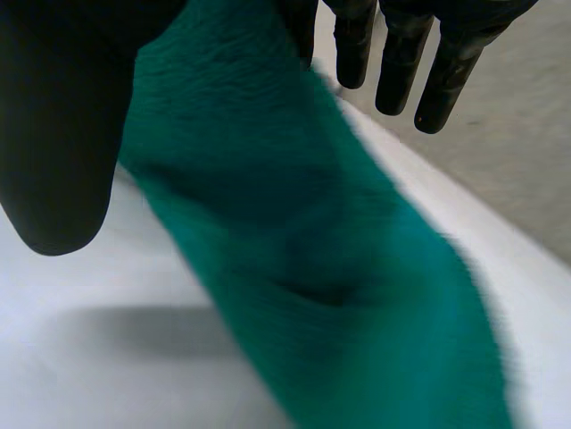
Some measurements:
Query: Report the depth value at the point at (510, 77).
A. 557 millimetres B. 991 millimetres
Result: A
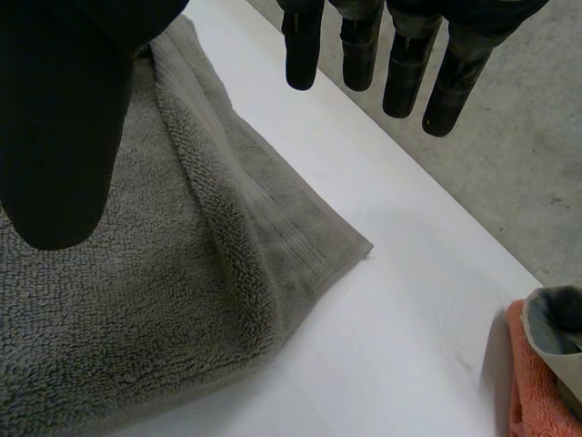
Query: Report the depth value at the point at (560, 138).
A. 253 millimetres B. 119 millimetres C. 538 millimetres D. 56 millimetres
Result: C
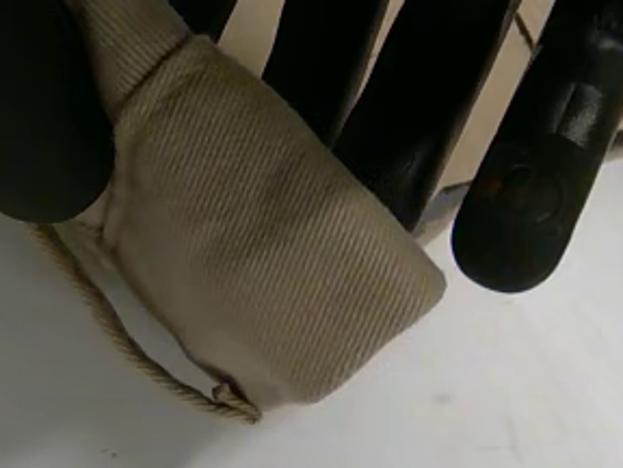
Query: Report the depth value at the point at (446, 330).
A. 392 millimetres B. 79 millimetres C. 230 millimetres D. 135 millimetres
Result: C
